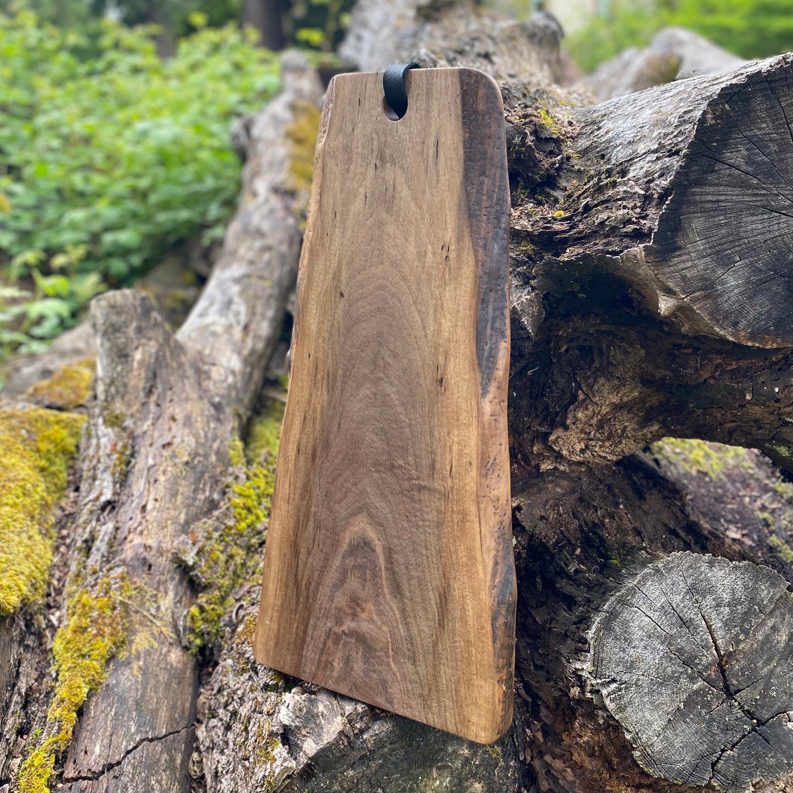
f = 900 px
Prompt: Tell me if the live edge wood slab located at 401,411 is wider than 7 cm. Yes or no?
Response: Yes

Prompt: How much jaw opening does the black leather strap loop located at 397,86 require in centimeters?
Response: Around 1.6 cm, I'd say.

Prompt: Quick question, how long is the live edge wood slab located at 401,411 in centimeters?
Response: Roughly 47.4 cm at its longest.

Prompt: What is the distance between the camera and the live edge wood slab located at 401,411 in centimeters?
Response: The depth is 67.0 cm.

Prompt: Distance of the black leather strap loop located at 397,86 from the lens in centimeters?
Response: I'd estimate 66.7 cm.

